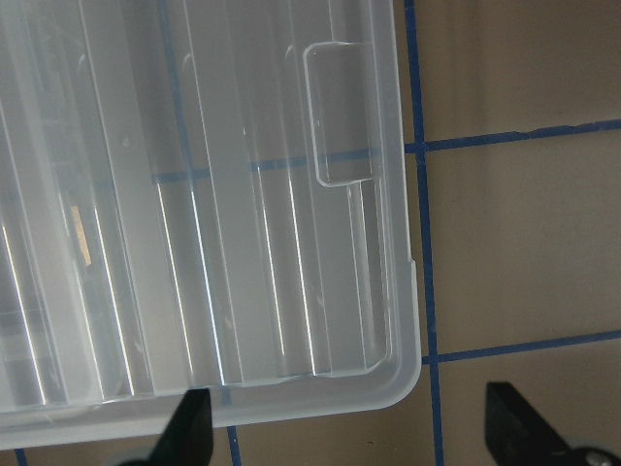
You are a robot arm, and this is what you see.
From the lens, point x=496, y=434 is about 138 mm away.
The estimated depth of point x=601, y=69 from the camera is 458 mm.
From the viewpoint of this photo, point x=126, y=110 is 441 mm away.
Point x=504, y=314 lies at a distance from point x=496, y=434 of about 400 mm.
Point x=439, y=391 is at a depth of 518 mm.
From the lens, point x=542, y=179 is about 477 mm away.
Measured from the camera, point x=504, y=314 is 504 mm away.
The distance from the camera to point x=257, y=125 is 452 mm.
